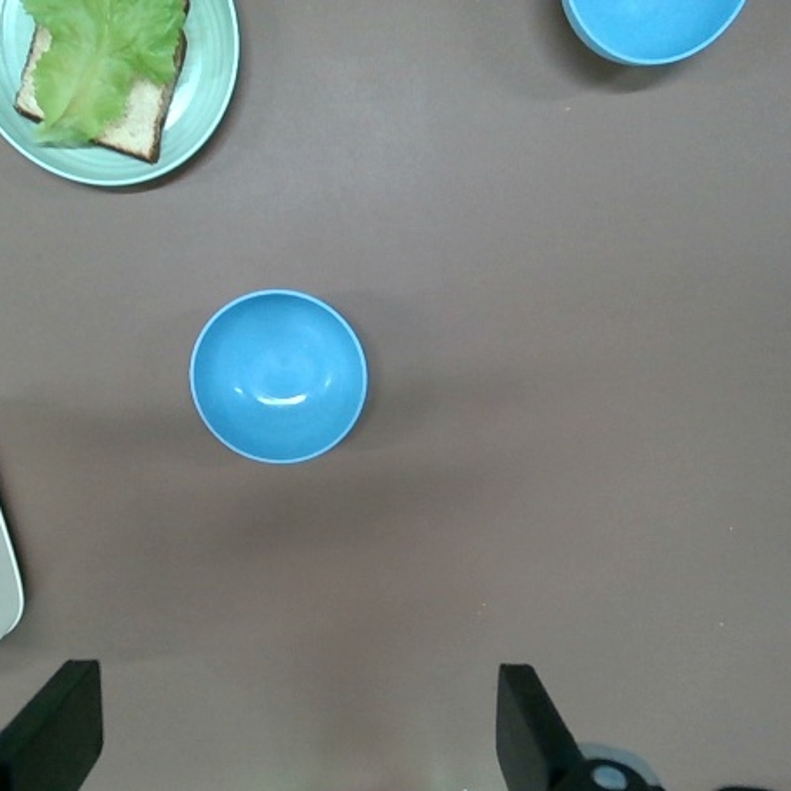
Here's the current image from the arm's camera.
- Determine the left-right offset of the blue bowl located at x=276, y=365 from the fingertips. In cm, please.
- I'd say 4.6 cm to the left.
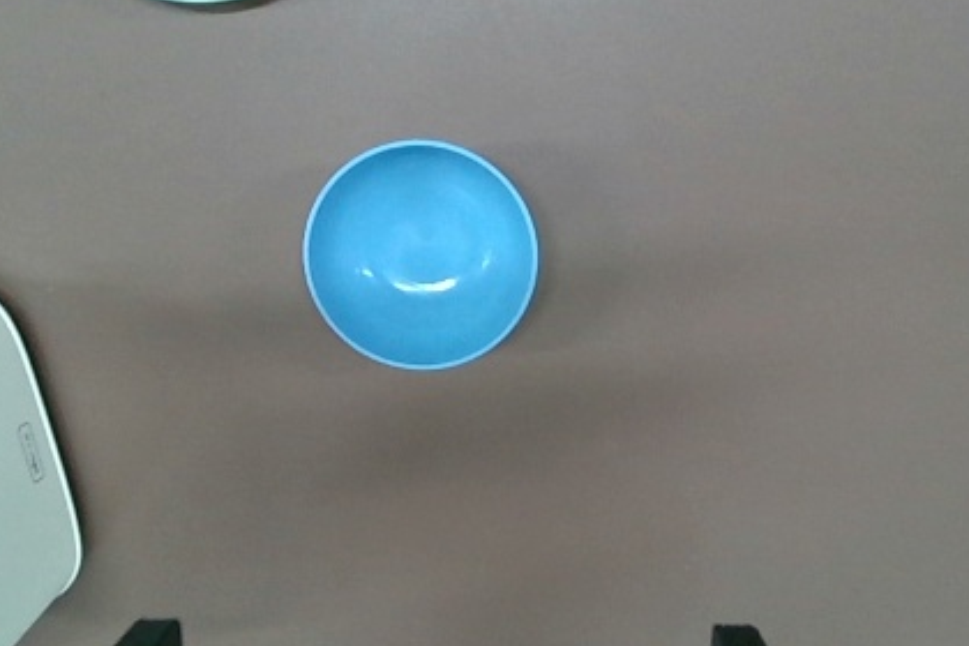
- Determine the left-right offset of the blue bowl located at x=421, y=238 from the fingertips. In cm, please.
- I'd say 4.4 cm to the left.
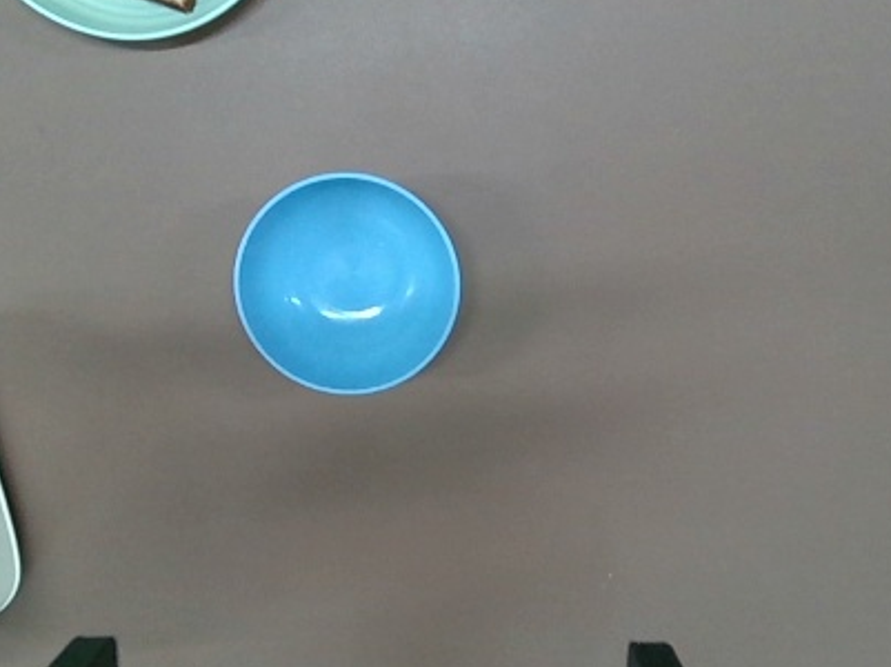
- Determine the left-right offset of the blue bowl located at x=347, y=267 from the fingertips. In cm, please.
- I'd say 4.4 cm to the left.
